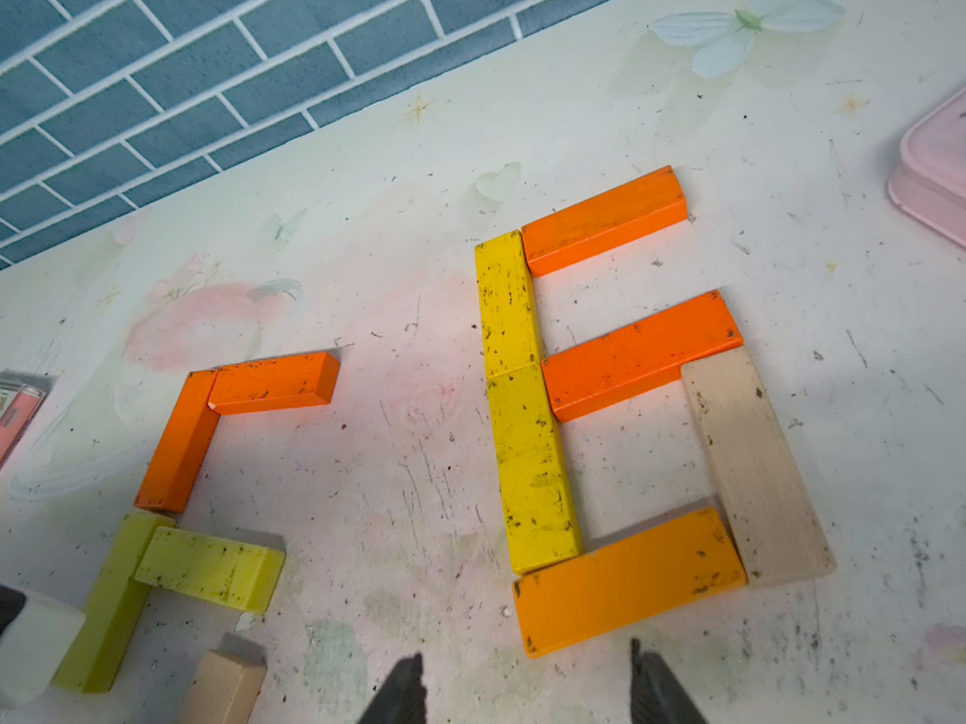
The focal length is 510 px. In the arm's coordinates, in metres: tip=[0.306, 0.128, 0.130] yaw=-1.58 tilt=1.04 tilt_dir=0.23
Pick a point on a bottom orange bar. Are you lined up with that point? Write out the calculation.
Bottom orange bar: pixel (628, 582)
Going straight down, the gripper lands at: (629, 693)
Error right in the image ~ 0.006 m
Error up in the image ~ 0.034 m
Image right, in the arm's axes = (cos(yaw), sin(yaw)) = (cos(-1.58), sin(-1.58)) = (-0.009, -1.000)
Image up, in the arm's axes = (-sin(yaw), cos(yaw)) = (1.000, -0.009)
Move = error right * image right + error up * image up = 0.006 * (-0.009, -1.000) + 0.034 * (1.000, -0.009) = (0.034, -0.006) m
Target = tip + move = (0.306, 0.128) + (0.034, -0.006) = (0.340, 0.122) m
Length of the move = sqrt(0.034**2 + (-0.006)**2) = 0.035 m
Lined up (within 0.02 m)? 0.035 >= 0.02, so no
